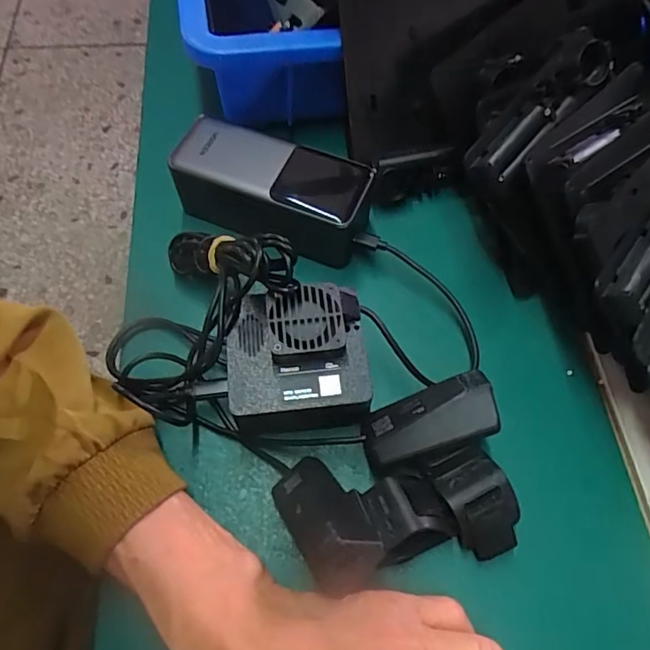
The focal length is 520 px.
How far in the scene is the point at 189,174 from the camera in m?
0.34

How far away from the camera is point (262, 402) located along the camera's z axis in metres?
0.27

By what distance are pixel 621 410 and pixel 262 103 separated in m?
0.32

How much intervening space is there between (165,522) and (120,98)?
1619mm

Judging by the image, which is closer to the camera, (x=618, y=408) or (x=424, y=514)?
(x=424, y=514)

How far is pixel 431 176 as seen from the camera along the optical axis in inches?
14.83

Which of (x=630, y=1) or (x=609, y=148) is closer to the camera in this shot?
(x=609, y=148)

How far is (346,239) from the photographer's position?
0.35 meters

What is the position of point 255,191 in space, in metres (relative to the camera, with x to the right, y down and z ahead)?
(-0.044, -0.084, 0.328)

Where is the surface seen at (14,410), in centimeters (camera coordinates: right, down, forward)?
(-15.6, 4.3, 26.0)

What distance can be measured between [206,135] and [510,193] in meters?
0.19

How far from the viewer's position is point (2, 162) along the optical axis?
1.41 metres

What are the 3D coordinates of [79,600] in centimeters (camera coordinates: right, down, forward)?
(-16.8, 18.9, 35.5)

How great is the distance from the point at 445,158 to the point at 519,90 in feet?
0.24

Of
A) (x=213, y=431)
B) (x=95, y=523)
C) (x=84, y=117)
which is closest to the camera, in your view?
(x=95, y=523)

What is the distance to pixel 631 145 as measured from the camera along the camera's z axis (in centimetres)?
28.3

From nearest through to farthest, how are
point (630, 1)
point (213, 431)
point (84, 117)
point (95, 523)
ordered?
1. point (95, 523)
2. point (213, 431)
3. point (630, 1)
4. point (84, 117)

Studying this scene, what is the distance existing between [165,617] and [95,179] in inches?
55.32

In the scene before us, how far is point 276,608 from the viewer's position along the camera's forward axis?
0.23 meters

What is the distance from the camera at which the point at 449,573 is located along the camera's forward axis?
274mm

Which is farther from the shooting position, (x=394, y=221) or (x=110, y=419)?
(x=394, y=221)

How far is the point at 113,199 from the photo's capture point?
1353 millimetres

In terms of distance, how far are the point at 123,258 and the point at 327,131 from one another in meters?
1.00
